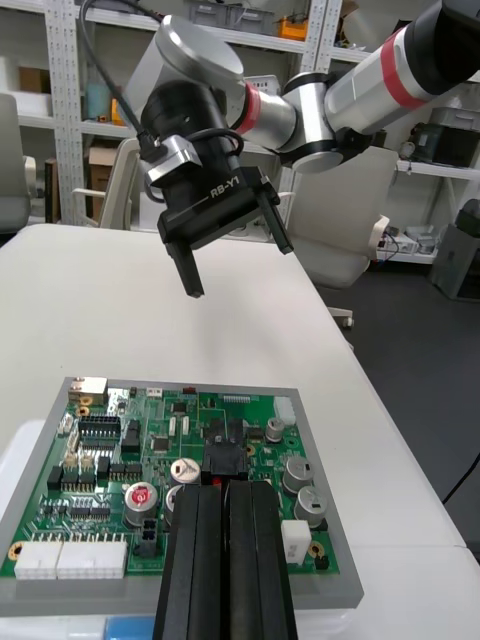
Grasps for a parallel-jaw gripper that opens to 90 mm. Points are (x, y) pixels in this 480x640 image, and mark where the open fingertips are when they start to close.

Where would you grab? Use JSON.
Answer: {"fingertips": [[54, 396], [122, 388]]}

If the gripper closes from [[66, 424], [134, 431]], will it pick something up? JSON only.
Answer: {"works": true}

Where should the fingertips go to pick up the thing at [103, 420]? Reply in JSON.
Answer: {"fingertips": [[94, 441], [106, 413]]}

